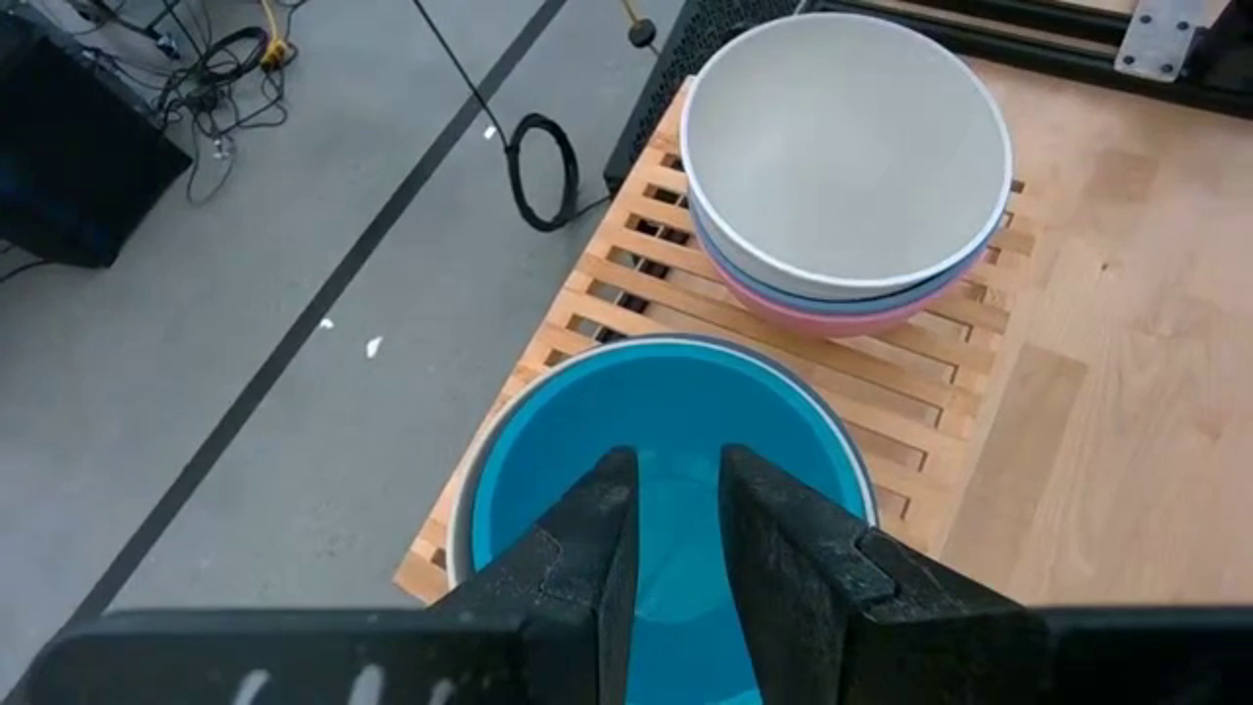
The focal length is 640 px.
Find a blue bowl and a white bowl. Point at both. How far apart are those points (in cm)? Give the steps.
Blue bowl: at (676, 394), depth ≈ 29.9 cm
White bowl: at (911, 155), depth ≈ 30.9 cm
Offset in the image plane ≈ 16.4 cm
Depth offset = 30.9 - 29.9 = 1.0 cm
Straight-line distance = √(offset in the image plane² + depth offset²) = √(16.4² + 1.0²) = 16.4 cm
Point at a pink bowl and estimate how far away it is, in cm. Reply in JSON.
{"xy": [819, 324], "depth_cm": 30.3}
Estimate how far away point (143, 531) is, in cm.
153.9
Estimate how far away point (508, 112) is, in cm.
184.0
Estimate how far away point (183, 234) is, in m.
1.916
